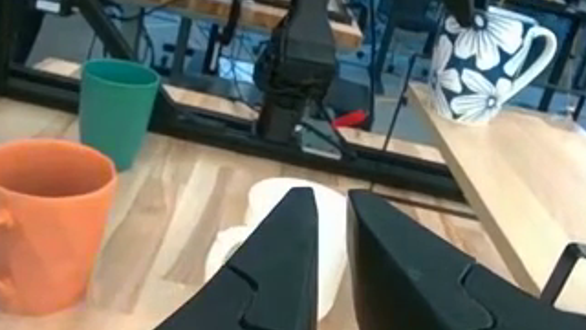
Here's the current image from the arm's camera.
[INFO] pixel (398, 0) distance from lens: 4.461 metres
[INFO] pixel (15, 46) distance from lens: 0.718 metres
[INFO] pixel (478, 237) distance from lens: 0.685 metres
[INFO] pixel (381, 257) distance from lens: 0.087 metres
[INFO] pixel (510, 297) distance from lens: 0.070 metres
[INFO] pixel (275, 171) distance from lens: 0.723 metres
